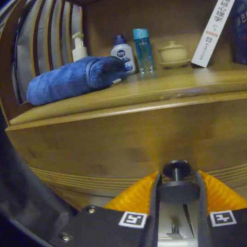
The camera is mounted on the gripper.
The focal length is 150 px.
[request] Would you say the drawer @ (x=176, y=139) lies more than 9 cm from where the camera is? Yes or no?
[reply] yes
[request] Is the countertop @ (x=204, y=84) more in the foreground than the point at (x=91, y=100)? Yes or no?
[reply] yes
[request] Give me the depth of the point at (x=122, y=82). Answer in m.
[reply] 0.250 m
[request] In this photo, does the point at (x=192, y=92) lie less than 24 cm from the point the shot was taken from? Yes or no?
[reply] yes
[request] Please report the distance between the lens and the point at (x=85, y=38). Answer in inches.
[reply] 17.3 in
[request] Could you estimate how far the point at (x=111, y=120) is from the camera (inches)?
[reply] 5.0 in
